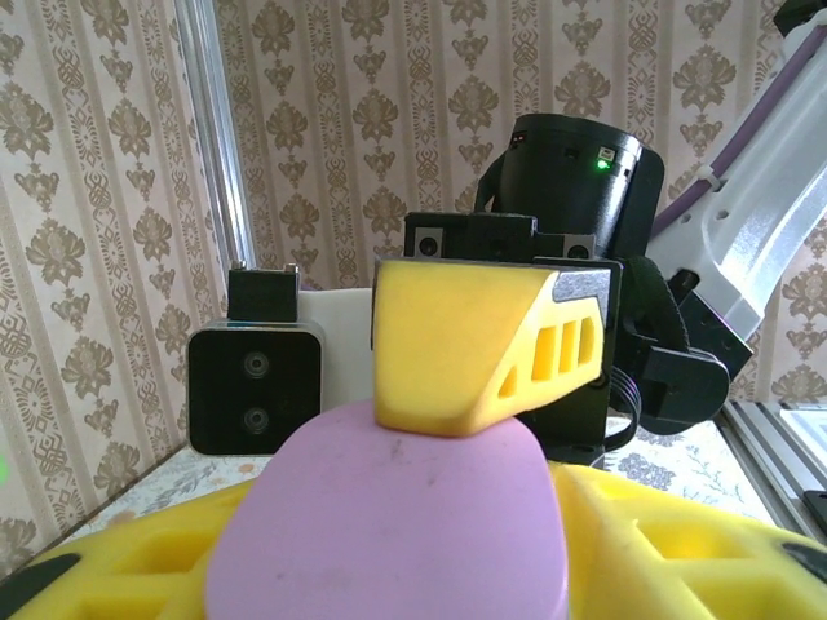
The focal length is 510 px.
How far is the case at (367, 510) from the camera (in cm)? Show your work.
Real size ≈ 4.0 cm
Opposite edges: (238, 510), (560, 510)
Size in pixels = 560 - 238 = 322 px
Distance = focal length · real size / size in pixels = 510 · 4.0 / 322 = 6.3 cm
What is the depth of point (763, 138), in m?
0.250
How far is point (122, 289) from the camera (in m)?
0.629
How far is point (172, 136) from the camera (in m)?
0.710
